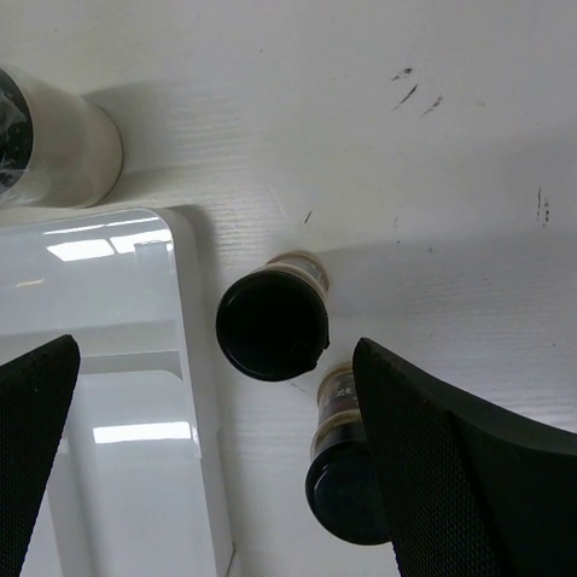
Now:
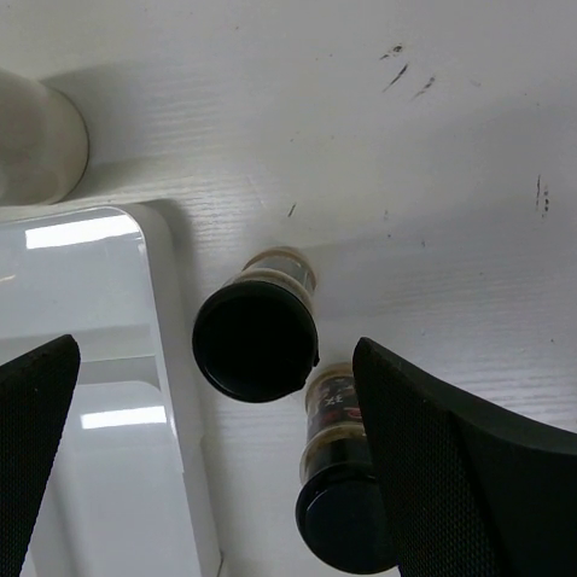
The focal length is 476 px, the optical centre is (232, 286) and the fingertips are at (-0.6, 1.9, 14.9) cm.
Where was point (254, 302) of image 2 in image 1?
[272, 291]
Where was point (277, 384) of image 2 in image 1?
[290, 364]
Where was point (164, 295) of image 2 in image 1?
[188, 293]
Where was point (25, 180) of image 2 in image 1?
[66, 184]
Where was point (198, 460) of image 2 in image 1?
[215, 451]
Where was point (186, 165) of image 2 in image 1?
[211, 175]
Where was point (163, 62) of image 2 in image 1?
[192, 81]
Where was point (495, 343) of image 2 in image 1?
[498, 345]
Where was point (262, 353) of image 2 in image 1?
[278, 335]
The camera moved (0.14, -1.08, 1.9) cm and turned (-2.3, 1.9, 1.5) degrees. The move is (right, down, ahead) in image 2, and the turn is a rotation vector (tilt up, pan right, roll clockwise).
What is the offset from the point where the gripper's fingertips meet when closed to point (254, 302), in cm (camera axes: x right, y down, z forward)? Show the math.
Match in image 1: (272, 291)
Lens distortion: small
Corrected for the turn = (272, 291) rotated by (2.3, -1.9, -1.5) degrees = (256, 271)
Disparity in y = 271 - 302 = -31 px
Pixels from centre = 271 - 286 = -15 px
Depth = (focal length * move down - pixels from centre * move ahead) / disparity = (476 * (-1.08) - (-15) * 1.9) / (-31) = (-514.08 - (-28.5)) / (-31) = -485.58 / (-31) = 15.7 cm
Right of the camera = (x - centre x) * depth / focal length = (254 - 232) * 15.7 / 476 = 0.7 cm
Down from the camera = (y - centre y) * depth / focal length = (302 - 286) * 15.7 / 476 = 0.5 cm
From the fingertips = (right, down, depth) - fingertips = (0.7, 0.5, 15.7) - (-0.6, 1.9, 14.9) = (1.3, -1.4, 0.8) cm
Is that point where the fingertips would close? no
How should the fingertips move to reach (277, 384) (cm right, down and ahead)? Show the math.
Match in image 1: (290, 364)
Lens distortion: small
Corrected for the turn = (290, 364) rotated by (2.3, -1.9, -1.5) degrees = (276, 343)
Disparity in y = 343 - 384 = -41 px
Pixels from centre = 343 - 286 = 57 px
Depth = (focal length * move down - pixels from centre * move ahead) / disparity = (476 * (-1.08) - 57 * 1.9) / (-41) = (-514.08 - 108.3) / (-41) = -622.38 / (-41) = 15.2 cm
Right of the camera = (x - centre x) * depth / focal length = (277 - 232) * 15.2 / 476 = 1.4 cm
Down from the camera = (y - centre y) * depth / focal length = (384 - 286) * 15.2 / 476 = 3.1 cm
From the fingertips = (right, down, depth) - fingertips = (1.4, 3.1, 15.2) - (-0.6, 1.9, 14.9) = (2.0, 1.2, 0.3) cm
Is that point where the fingertips would close? maybe
